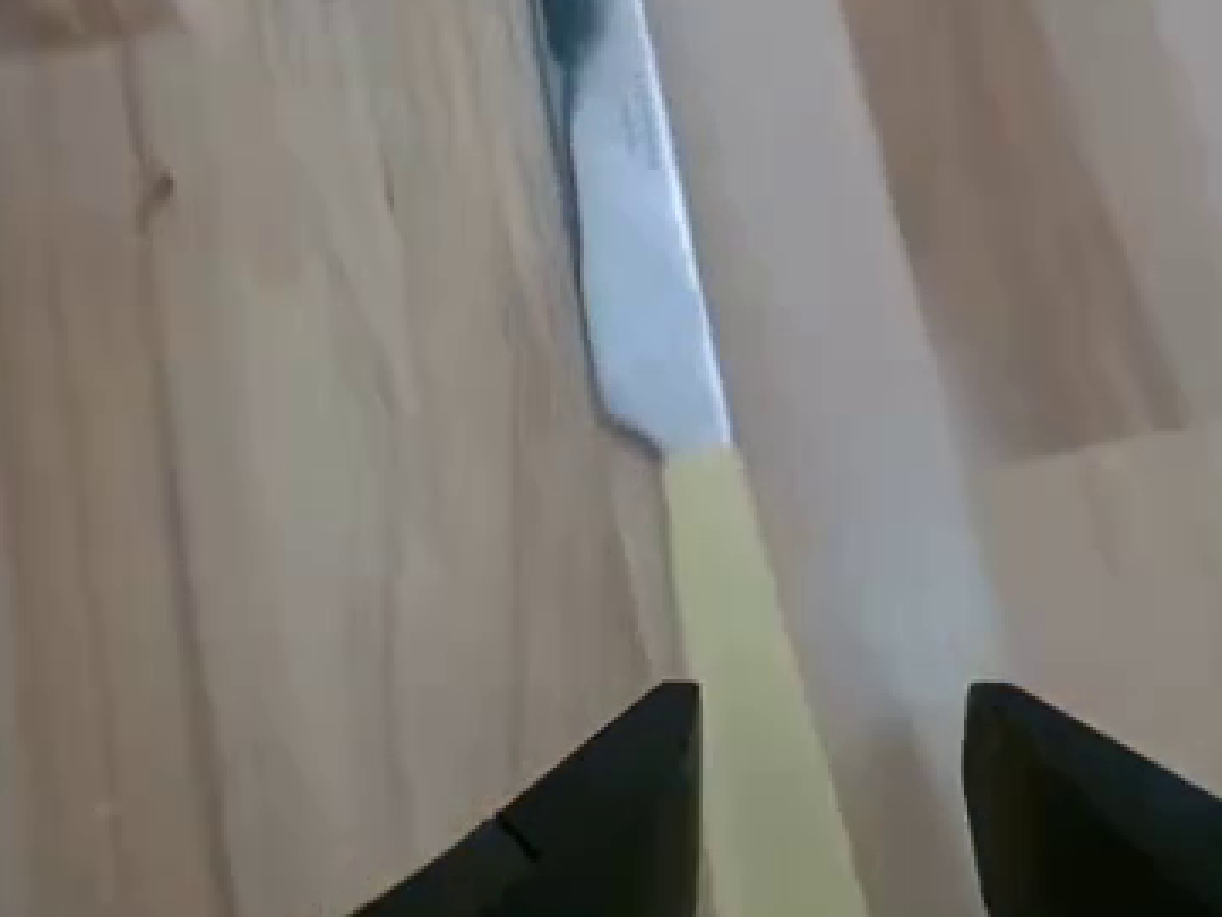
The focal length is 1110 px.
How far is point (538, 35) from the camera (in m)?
0.153
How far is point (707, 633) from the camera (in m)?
0.137
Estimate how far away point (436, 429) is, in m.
0.142
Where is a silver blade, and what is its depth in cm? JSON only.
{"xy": [646, 320], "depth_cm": 14.4}
